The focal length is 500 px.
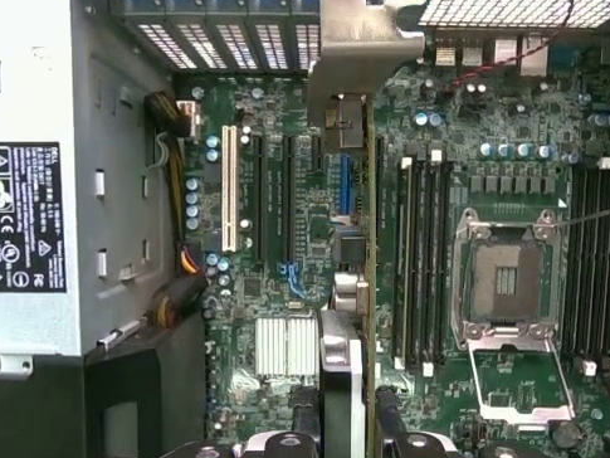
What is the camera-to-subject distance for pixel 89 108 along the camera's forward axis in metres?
0.227

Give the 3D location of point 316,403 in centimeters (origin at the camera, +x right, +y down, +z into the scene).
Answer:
(0.3, 5.0, 13.9)

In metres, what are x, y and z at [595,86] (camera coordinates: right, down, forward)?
(0.204, -0.100, 0.346)

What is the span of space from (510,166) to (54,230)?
0.289m

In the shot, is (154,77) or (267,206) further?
(267,206)

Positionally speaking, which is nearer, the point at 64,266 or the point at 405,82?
the point at 64,266

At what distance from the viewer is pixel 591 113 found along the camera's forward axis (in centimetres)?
34.6

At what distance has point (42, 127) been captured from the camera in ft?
0.696

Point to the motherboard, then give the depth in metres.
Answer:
[317, 229], 0.354 metres

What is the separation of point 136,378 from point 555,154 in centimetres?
30.8

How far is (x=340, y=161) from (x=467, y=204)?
0.095 m

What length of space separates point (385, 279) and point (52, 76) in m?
0.240

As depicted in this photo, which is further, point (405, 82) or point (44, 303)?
point (405, 82)

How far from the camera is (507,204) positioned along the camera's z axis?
0.350 m

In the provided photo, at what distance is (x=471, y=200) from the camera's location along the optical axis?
1.150 feet

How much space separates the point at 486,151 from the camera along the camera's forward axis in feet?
1.123

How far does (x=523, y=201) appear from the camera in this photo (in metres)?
0.349

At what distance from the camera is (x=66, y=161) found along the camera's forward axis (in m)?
0.213
